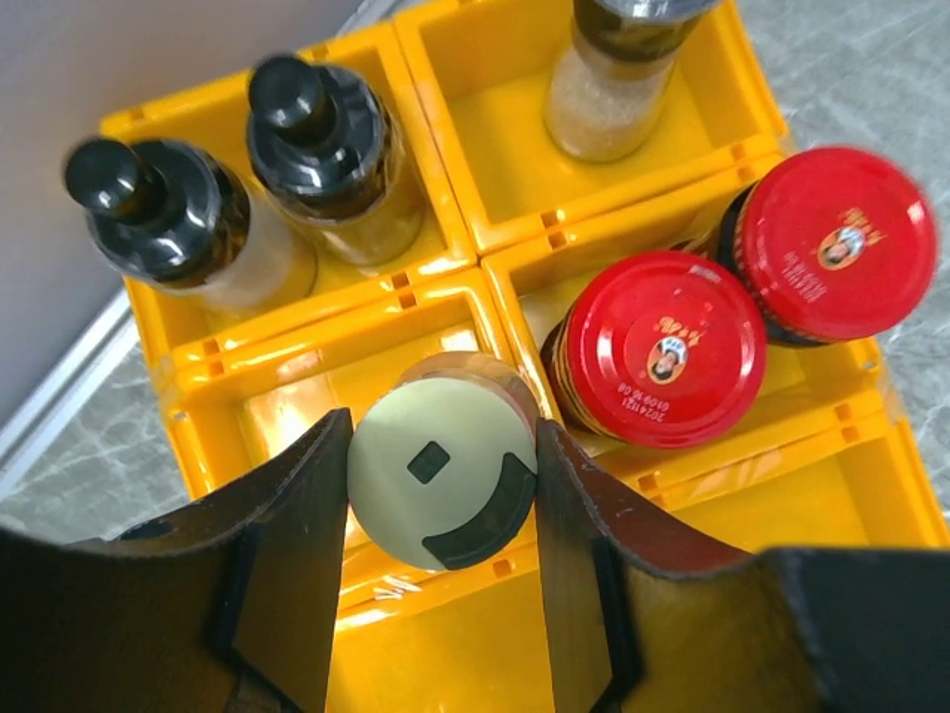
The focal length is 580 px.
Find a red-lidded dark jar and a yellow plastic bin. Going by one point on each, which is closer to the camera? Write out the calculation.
Red-lidded dark jar: pixel (655, 360), depth ≈ 18.7 cm
Yellow plastic bin: pixel (480, 58), depth ≈ 30.1 cm
Compare the depths: 18.7 < 30.1
Closer to the camera: red-lidded dark jar
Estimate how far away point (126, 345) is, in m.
0.335
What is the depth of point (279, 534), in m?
0.084
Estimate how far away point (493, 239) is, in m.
0.252
